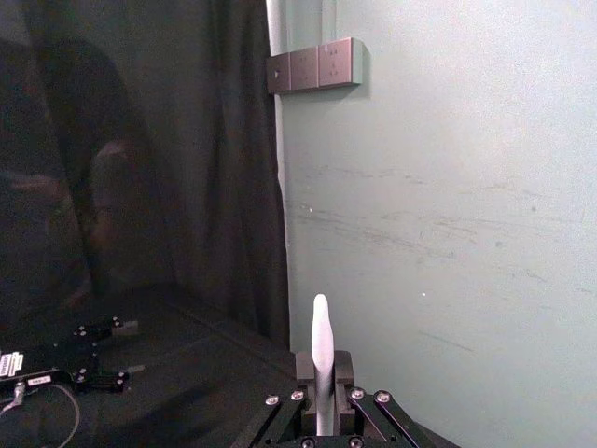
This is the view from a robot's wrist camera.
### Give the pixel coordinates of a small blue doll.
not visible

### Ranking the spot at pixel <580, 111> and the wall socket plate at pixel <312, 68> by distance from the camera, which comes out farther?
the wall socket plate at pixel <312, 68>

